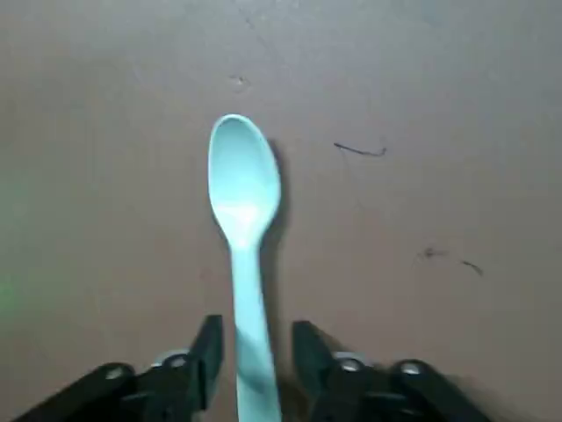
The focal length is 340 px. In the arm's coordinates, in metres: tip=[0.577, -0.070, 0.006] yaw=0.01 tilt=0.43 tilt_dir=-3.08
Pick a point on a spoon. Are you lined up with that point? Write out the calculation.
Spoon: pixel (243, 190)
Spot straight below the gripper: (263, 331)
Offset right in the image ≈ -0.007 m
Offset up in the image ≈ 0.065 m
Image right, in the arm's axes = (cos(yaw), sin(yaw)) = (cos(0.01), sin(0.01)) = (1.000, 0.010)
Image up, in the arm's axes = (-sin(yaw), cos(yaw)) = (-0.010, 1.000)
Move = offset right × image right + offset up × image up = -0.007 × (1.000, 0.010) + 0.065 × (-0.010, 1.000) = (-0.008, 0.065) m
Target = tip + move = (0.577, -0.070) + (-0.008, 0.065) = (0.569, -0.005) m
Length of the move = √((-0.008)² + 0.065²) = 0.065 m
Lined up (within 0.02 m)? 0.065 ≥ 0.02, so no
